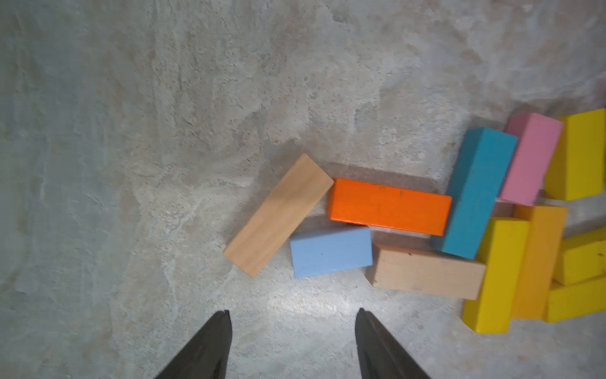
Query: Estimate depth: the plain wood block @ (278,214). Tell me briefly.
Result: It's roughly 146mm from the lens.
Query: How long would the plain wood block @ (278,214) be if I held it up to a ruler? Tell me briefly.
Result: close to 86mm
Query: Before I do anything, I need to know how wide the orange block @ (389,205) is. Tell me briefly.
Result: Looks like 29mm.
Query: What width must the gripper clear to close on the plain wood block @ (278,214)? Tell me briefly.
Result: My estimate is 29mm.
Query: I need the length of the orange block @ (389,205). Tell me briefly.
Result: It measures roughly 92mm.
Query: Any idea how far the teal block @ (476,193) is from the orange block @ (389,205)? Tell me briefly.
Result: 65mm or so.
